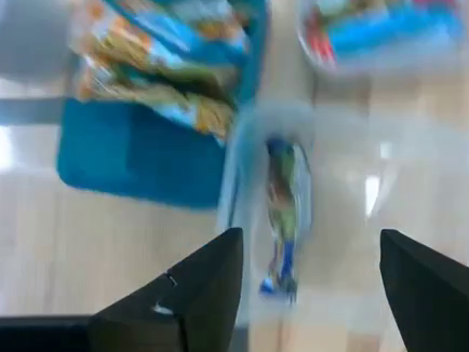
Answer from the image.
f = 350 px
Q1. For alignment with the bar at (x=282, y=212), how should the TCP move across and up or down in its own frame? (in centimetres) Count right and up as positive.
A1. -0.8, -5.6

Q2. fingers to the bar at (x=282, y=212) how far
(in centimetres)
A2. 15.5

